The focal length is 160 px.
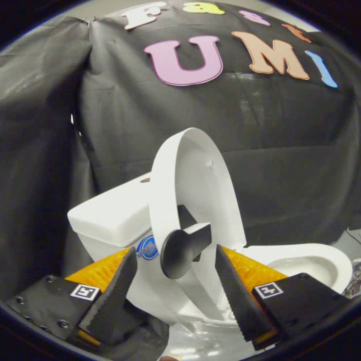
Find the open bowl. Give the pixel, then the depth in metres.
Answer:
(306, 263), 0.309 metres

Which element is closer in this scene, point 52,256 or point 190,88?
point 52,256

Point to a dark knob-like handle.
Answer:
(183,248)

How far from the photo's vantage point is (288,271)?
32.9 centimetres

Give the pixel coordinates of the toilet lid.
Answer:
(201, 185)

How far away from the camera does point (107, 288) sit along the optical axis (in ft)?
0.23

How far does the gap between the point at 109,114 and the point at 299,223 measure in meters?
1.03

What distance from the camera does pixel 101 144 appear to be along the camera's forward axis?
0.58m

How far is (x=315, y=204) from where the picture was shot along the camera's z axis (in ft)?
2.00

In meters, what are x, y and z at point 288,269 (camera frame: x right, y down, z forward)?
(0.318, 0.293, 0.332)

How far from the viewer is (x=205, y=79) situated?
504mm

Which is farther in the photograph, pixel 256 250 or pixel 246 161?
pixel 246 161

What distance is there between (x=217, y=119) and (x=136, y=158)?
0.34 m

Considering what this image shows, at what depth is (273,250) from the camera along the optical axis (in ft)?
1.26

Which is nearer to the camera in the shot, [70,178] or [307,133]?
[70,178]

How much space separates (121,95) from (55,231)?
598 mm

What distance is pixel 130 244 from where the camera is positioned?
159 mm

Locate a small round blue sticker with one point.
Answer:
[147,247]

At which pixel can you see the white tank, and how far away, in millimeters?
[110,218], 156 millimeters

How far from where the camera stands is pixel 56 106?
15.49 inches

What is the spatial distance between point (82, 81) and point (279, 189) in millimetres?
1028

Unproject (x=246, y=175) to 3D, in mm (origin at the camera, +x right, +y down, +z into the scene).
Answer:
(256, -23, 604)
